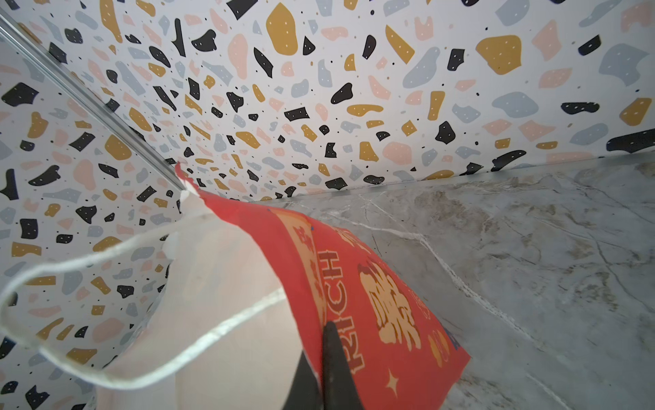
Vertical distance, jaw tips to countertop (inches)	10.6
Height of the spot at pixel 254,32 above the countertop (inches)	13.5
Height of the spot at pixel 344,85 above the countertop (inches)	8.5
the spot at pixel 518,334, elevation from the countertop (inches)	0.0
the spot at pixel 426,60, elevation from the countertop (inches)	8.2
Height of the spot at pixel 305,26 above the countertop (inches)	12.4
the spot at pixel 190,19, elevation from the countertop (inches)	16.0
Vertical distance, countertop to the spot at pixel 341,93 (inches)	8.0
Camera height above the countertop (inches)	14.2
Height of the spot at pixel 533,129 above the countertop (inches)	2.1
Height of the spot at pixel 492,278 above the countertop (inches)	0.0
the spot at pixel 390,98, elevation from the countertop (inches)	6.6
